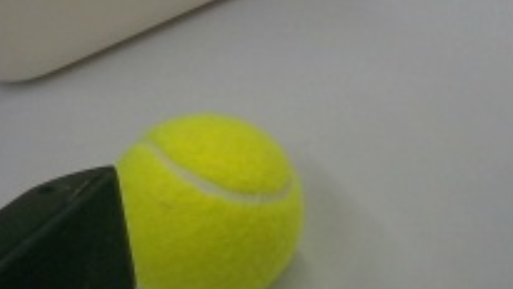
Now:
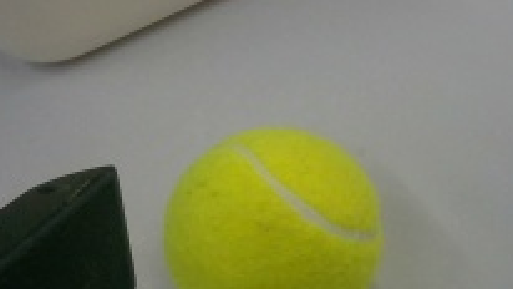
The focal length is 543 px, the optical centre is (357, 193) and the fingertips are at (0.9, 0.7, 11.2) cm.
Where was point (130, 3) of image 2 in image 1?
[92, 24]
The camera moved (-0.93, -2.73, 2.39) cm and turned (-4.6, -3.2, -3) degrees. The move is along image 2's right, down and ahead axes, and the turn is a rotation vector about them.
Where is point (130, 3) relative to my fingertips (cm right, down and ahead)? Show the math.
In image 1: (92, 24)
Lens distortion: small
Without the rotation = (92, 24) rotated by (4.6, 3.2, 3) degrees = (132, -33)
Disparity in y = -33 - 3 = -36 px
Pixels from centre = -33 - 193 = -226 px
Depth = (focal length · move down - pixels from centre · move ahead) / disparity = (543 · (-2.73) - (-226) · 2.39) / (-36) = (-1482.39 - (-540.14)) / (-36) = -942.25 / (-36) = 26.2 cm
Right of the camera = (x - centre x) · depth / focal length = (130 - 357) · 26.2 / 543 = -11.0 cm
Down from the camera = (y - centre y) · depth / focal length = (3 - 193) · 26.2 / 543 = -9.2 cm
Offset = (right, down, depth) - fingertips = (-11.0, -9.2, 26.2) - (0.9, 0.7, 11.2) = (-11.9, -9.9, 15.0) cm
If I closed now, would that point be between the fingertips? no
